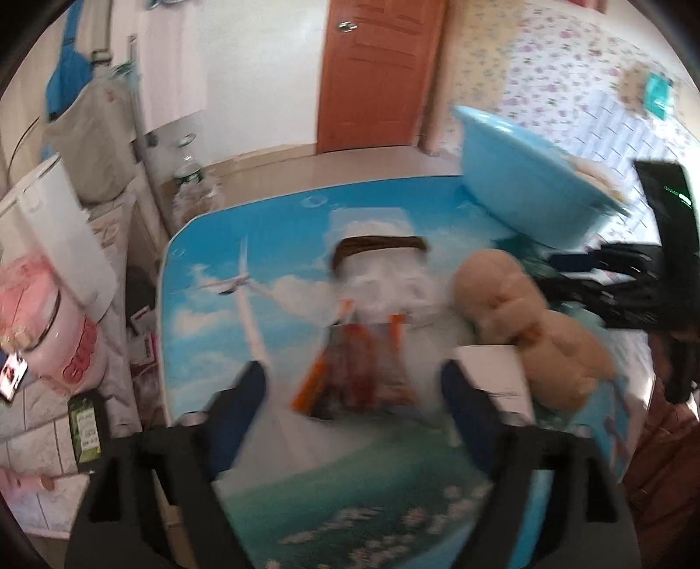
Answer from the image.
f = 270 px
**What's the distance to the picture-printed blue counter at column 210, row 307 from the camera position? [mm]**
147 mm

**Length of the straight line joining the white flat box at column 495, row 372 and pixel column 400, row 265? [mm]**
75 mm

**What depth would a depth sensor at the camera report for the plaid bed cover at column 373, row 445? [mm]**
no plaid bed cover in this image

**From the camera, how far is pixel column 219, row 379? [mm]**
119 mm

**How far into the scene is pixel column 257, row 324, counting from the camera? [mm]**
143 mm

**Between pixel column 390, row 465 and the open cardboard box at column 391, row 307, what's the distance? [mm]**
no open cardboard box in this image

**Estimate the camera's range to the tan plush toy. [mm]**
108 mm

